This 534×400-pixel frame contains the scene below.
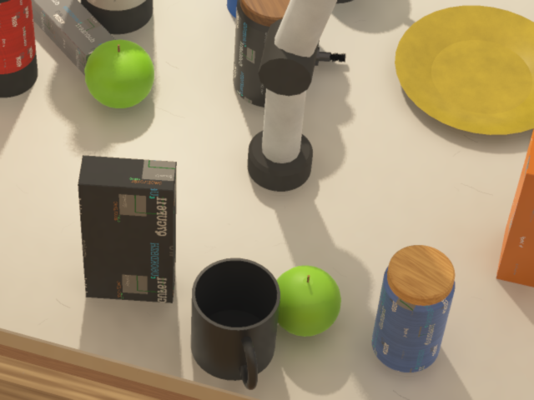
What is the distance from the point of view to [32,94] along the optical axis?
1.77 m

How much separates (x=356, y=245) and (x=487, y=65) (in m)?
0.32

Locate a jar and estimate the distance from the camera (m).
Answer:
[413, 308], 1.463 m

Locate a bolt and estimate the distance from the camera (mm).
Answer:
(329,57), 1809 mm

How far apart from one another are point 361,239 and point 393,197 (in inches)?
2.83

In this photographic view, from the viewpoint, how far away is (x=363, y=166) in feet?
5.66

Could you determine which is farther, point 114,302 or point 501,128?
point 501,128

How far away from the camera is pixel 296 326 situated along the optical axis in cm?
153.7

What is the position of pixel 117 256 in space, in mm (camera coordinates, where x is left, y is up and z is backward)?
(151, -57, -1533)

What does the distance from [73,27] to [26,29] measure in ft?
0.31

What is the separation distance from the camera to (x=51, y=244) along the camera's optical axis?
1.63 m

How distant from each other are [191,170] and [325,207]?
157 mm

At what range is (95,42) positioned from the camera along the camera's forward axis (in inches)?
69.80

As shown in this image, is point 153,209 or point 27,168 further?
point 27,168

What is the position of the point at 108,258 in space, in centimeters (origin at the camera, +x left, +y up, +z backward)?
(16.0, -5.9, -153.7)

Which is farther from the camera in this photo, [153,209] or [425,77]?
[425,77]

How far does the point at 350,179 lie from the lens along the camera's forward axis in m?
1.71

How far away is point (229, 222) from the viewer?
65.51 inches

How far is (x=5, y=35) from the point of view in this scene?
168.5 cm
